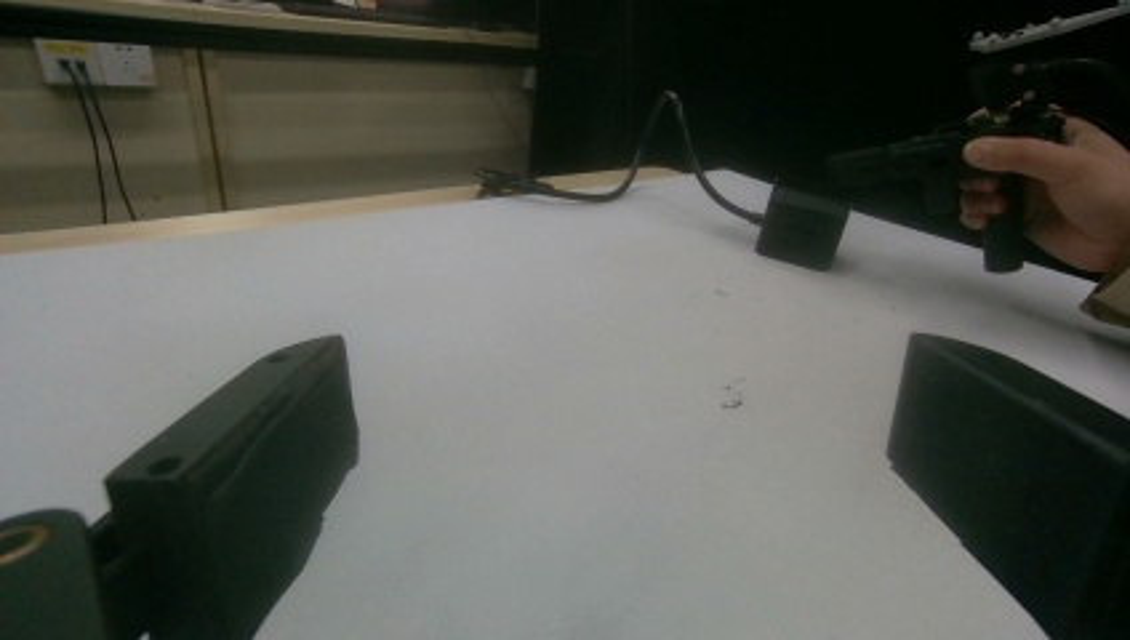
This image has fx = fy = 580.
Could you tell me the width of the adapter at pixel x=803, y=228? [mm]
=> 55
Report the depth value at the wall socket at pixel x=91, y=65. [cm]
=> 107.6
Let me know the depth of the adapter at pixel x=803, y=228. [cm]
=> 44.1
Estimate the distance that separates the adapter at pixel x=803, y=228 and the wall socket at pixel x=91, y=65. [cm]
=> 130.8
